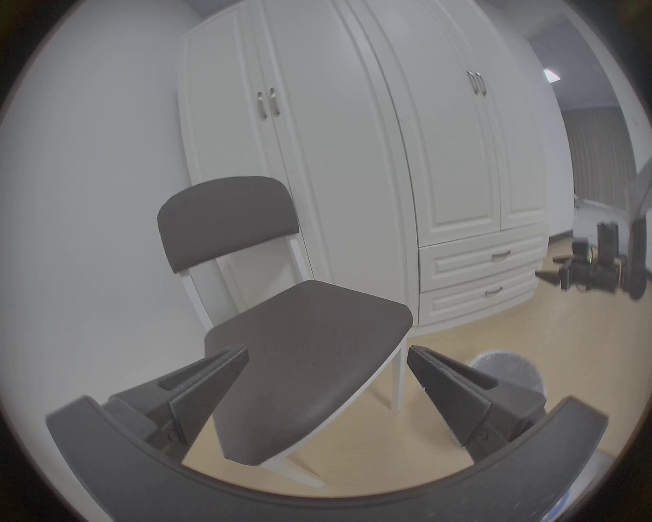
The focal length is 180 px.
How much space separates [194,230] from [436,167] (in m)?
0.750

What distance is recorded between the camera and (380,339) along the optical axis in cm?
26.7

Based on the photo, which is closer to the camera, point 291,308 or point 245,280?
point 291,308

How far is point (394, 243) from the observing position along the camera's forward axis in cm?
59.6

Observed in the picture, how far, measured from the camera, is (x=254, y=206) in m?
0.466

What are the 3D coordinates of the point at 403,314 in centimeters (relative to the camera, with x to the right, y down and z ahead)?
(14.8, 10.1, 31.0)

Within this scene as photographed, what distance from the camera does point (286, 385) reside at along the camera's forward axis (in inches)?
8.56

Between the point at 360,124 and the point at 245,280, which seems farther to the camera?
the point at 245,280

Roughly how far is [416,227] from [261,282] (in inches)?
24.43

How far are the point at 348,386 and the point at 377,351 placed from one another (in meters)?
0.070

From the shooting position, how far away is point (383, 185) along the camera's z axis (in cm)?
53.2

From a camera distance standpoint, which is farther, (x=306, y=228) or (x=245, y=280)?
(x=245, y=280)

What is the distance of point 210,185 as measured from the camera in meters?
0.396

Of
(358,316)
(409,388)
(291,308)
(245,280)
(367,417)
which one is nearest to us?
(358,316)

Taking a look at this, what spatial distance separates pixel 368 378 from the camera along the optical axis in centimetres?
22.4

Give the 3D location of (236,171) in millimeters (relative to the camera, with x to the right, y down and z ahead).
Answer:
(-318, -322, 548)

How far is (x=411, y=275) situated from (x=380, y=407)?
0.493 m

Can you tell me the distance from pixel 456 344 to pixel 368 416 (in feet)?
1.601

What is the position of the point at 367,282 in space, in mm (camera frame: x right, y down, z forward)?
(159, 78, 656)

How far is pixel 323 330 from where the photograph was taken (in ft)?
1.050

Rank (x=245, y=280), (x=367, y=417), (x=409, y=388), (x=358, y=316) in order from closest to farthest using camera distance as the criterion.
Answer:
(x=358, y=316), (x=367, y=417), (x=409, y=388), (x=245, y=280)

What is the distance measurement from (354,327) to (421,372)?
24.5cm

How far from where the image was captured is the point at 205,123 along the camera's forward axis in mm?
483
